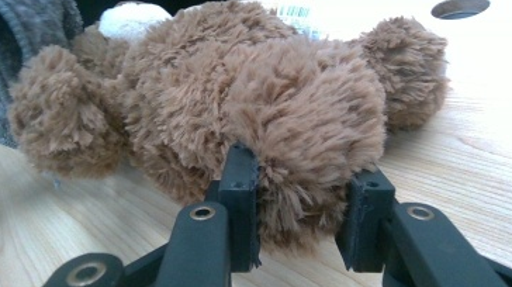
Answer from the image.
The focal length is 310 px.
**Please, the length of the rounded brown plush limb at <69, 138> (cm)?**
8.0

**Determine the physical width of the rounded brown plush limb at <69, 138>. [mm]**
57

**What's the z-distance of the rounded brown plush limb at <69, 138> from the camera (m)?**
0.182

